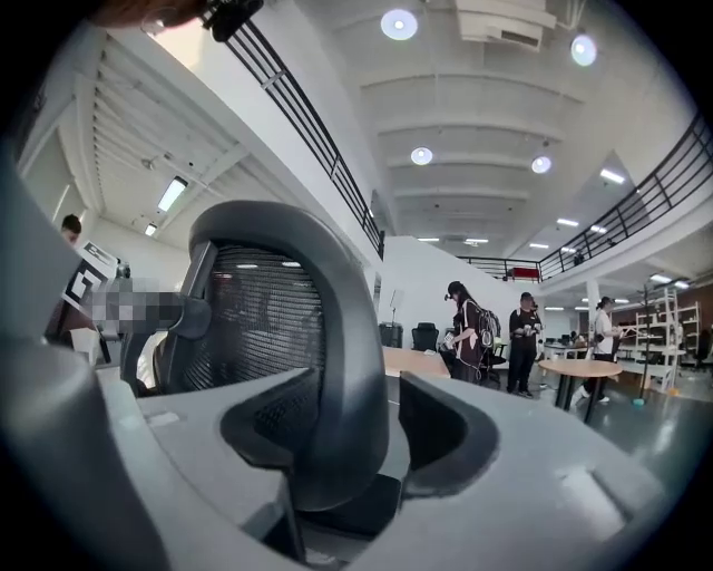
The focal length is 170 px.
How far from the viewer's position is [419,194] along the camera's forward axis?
5591mm

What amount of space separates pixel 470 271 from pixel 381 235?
260.5 centimetres

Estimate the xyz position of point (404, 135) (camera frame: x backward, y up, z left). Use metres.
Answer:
(-3.517, 3.999, -1.226)

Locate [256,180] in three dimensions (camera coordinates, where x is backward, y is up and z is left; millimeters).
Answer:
(-1622, 1251, 1209)

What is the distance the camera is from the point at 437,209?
609.1cm

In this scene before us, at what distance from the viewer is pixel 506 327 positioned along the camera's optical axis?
3.176 metres

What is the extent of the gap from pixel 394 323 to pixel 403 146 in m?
4.859

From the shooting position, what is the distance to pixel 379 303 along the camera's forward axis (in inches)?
173.08

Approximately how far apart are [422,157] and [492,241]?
6.716 m

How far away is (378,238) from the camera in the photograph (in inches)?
182.03

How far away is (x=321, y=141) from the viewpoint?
1.810 metres

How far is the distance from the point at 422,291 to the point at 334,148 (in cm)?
350.2

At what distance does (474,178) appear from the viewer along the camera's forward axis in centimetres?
433.3

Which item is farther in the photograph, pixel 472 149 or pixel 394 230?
pixel 394 230

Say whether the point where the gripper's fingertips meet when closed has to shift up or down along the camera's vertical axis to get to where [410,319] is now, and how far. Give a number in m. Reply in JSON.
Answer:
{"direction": "down", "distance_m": 0.778}

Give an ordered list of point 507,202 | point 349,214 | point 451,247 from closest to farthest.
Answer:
1. point 349,214
2. point 507,202
3. point 451,247

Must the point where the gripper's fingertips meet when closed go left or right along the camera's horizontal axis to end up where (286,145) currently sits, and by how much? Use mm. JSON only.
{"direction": "left", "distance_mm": 631}

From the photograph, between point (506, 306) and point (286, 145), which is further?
point (506, 306)

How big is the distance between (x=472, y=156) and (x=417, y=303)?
460.9cm

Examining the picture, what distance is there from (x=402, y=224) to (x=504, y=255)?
19.179ft

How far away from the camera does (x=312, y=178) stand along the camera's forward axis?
1574 mm

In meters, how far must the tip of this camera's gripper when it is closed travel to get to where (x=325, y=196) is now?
2.105

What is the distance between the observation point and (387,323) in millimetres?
3800

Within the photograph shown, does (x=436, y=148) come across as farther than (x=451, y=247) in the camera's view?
No

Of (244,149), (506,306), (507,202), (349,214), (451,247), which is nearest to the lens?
(244,149)

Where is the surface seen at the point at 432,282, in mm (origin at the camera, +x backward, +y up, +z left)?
(-3970, 74, -1832)

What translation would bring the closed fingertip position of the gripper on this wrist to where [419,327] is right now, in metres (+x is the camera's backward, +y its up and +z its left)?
(-3.106, -0.782, -1.220)
